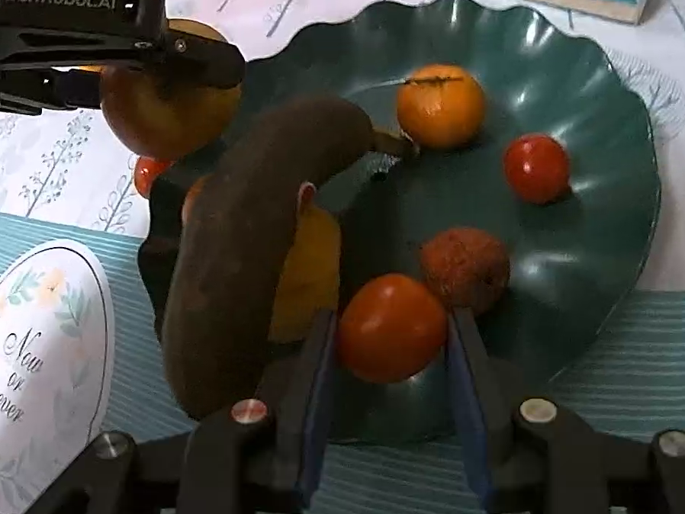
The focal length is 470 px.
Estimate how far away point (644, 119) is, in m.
0.17
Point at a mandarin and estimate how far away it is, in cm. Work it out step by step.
Pixel: (439, 104)
Edge pixels: (396, 107), (486, 107)
Apparent span = 486 − 396 = 90 px
Actual span ≈ 4.0 cm
Distance from the camera = focal length × actual span ÷ apparent span = 470 × 4.0 ÷ 90 = 20.9 cm
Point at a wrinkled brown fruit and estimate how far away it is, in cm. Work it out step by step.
Pixel: (466, 268)
Edge pixels: (419, 258), (509, 279)
Apparent span = √((509 − 419)² + (279 − 258)²) = 92 px
Actual span ≈ 3.2 cm
Distance from the camera = focal length × actual span ÷ apparent span = 470 × 3.2 ÷ 92 = 16.3 cm
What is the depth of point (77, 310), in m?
0.23
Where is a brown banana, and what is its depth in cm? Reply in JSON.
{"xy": [252, 256], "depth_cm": 12.6}
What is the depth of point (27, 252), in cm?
27.9
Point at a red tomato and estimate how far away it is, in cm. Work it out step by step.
Pixel: (536, 168)
Edge pixels: (535, 133), (537, 205)
Apparent span = √((537 − 535)² + (205 − 133)²) = 72 px
Actual span ≈ 2.9 cm
Distance from the camera = focal length × actual span ÷ apparent span = 470 × 2.9 ÷ 72 = 18.9 cm
